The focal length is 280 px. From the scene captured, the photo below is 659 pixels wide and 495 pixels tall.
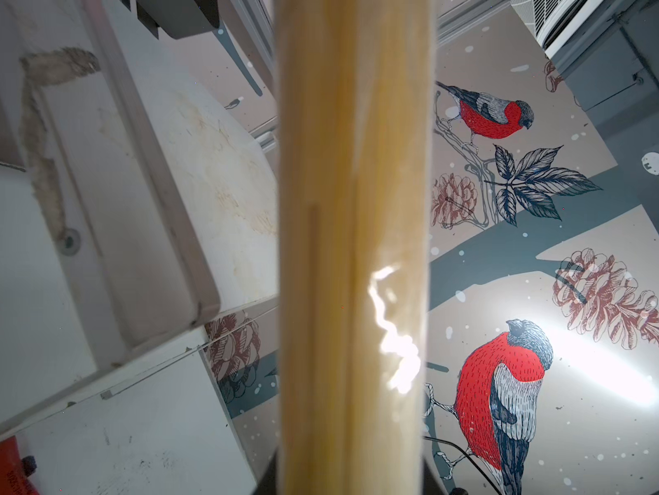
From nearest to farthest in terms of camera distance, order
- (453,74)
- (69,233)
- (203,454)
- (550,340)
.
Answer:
(69,233) < (203,454) < (550,340) < (453,74)

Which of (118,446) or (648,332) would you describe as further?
(648,332)

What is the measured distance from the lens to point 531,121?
55.9cm

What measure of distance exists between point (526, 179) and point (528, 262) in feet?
0.54

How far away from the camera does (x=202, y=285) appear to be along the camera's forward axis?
88 millimetres

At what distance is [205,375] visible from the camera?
0.59 meters

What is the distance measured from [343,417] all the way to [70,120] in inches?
4.55

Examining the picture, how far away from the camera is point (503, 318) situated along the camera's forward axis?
0.56 meters

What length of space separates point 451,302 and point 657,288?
397mm

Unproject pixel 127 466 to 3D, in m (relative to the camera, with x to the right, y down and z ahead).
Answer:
(-0.266, 0.271, 0.392)

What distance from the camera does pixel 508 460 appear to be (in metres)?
0.57

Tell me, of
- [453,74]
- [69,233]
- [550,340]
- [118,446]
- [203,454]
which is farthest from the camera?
[453,74]

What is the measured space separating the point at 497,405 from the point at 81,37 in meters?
0.74

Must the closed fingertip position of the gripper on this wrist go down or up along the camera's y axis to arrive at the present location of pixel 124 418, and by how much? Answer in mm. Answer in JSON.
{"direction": "down", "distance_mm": 176}

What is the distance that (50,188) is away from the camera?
0.09m

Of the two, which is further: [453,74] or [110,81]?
[453,74]

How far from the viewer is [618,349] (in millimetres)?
530

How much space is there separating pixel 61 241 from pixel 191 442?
0.53m

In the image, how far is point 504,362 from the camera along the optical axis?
56.5 centimetres

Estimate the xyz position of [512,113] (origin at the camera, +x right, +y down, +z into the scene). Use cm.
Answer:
(39.3, -26.8, 56.8)

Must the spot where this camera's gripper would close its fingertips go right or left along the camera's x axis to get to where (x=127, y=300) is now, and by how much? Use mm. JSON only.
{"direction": "left", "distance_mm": 64}

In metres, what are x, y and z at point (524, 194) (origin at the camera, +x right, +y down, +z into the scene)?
(0.411, -0.105, 0.558)

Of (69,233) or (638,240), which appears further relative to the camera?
(638,240)

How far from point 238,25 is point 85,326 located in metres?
0.45

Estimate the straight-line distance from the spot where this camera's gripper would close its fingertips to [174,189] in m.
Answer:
0.09

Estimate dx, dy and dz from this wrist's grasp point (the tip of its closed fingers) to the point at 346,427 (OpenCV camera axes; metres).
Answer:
(-0.001, -0.015, -0.038)

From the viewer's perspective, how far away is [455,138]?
0.59 metres
